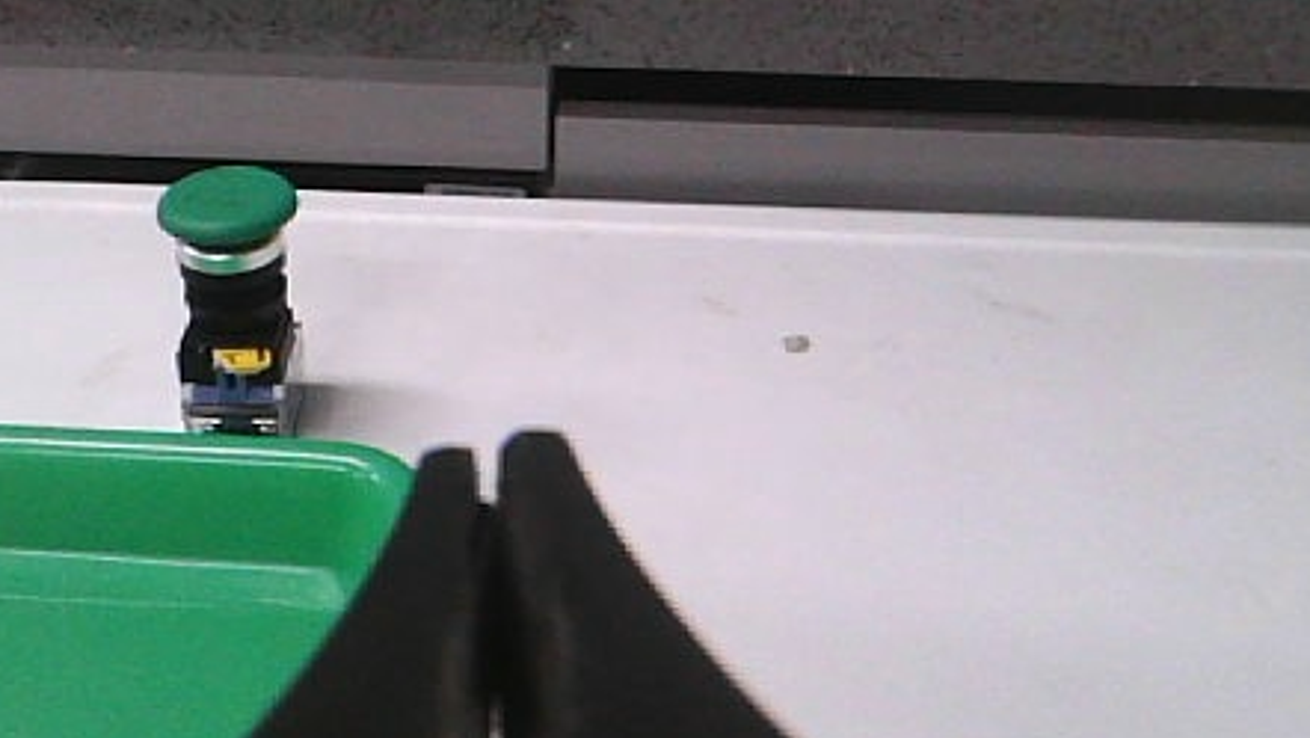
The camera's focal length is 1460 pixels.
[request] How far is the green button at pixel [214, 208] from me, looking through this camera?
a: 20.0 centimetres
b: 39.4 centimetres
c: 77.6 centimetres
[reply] b
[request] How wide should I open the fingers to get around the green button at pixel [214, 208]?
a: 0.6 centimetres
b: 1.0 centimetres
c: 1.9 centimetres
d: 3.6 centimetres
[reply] d
